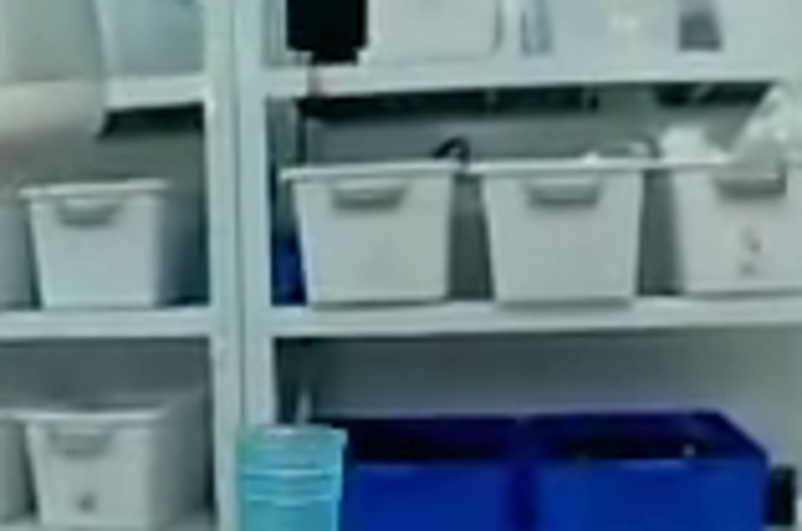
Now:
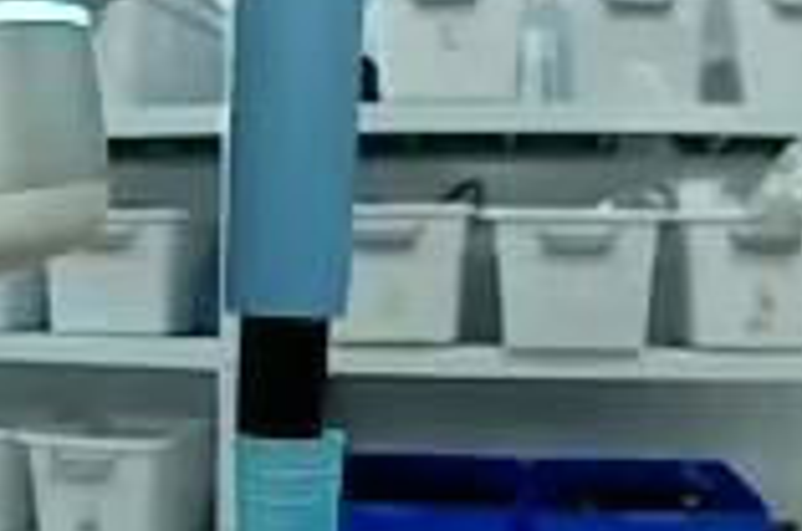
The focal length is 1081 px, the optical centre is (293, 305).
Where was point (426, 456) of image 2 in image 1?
[421, 418]
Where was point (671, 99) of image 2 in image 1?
[651, 49]
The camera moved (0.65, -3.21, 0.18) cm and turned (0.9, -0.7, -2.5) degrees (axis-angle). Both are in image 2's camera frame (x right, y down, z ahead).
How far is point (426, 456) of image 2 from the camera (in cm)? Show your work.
Same point in image 1: (421, 418)
Lens distortion: small
Corrected for the turn = (421, 418) rotated by (-0.9, 0.7, 2.5) degrees = (429, 441)
Shift in y = 441 − 456 = -15 px
Pixels from centre = 441 − 305 = 136 px
Depth = (focal length × move down − pixels from centre × move ahead) / shift = (1081 × (-3.21) − 136 × 0.18) / (-15) = (-3470.01 − 24.48) / (-15) = -3494.49 / (-15) = 233.0 cm
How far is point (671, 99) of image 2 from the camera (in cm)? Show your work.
Same point in image 1: (651, 49)
Lens distortion: too large to triangulate
Depth by eye ≈ 177.5 cm
